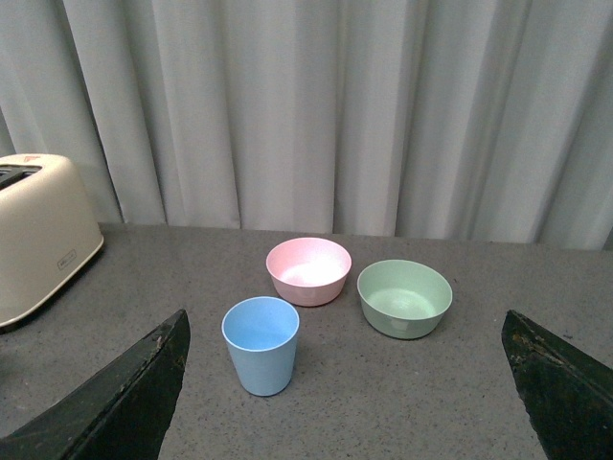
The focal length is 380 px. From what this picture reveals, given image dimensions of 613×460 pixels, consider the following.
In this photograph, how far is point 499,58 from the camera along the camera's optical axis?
21.83 inches

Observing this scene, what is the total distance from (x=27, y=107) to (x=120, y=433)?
0.721m

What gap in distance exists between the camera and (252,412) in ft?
1.267

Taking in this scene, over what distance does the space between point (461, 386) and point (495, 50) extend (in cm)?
45.5

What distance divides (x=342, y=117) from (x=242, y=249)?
0.274 metres

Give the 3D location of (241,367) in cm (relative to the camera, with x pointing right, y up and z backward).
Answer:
(-6.4, -13.1, -37.6)

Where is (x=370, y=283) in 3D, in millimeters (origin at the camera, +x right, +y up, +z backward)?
(87, -67, -527)

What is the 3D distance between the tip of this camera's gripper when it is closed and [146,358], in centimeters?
4.7

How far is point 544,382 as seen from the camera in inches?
3.30

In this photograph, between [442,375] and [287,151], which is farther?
[287,151]

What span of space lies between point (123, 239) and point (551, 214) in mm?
769

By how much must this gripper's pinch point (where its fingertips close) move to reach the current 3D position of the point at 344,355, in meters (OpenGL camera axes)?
(0.036, -0.120, -0.349)

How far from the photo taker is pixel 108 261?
24.38 inches

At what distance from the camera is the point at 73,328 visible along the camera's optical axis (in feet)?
1.613

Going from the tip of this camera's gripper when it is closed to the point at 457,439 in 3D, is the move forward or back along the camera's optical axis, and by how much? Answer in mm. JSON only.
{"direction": "forward", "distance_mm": 260}

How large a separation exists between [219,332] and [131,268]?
0.708ft

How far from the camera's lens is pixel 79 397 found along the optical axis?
68 mm

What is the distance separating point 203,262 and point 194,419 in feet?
0.926

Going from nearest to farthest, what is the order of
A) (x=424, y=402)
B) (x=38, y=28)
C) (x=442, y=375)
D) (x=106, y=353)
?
(x=424, y=402) → (x=442, y=375) → (x=106, y=353) → (x=38, y=28)

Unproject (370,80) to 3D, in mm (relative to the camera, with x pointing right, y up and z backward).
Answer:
(94, 230, -568)

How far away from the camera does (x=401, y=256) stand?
0.634 metres

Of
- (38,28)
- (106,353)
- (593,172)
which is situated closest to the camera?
(106,353)

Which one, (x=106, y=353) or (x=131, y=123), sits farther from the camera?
(x=131, y=123)

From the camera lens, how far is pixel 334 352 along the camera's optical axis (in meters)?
0.454

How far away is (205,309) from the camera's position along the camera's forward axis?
52.1cm

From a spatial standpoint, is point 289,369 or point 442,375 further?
point 442,375

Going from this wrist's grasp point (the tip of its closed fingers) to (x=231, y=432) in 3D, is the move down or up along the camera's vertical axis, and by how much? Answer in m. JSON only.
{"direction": "down", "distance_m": 0.170}
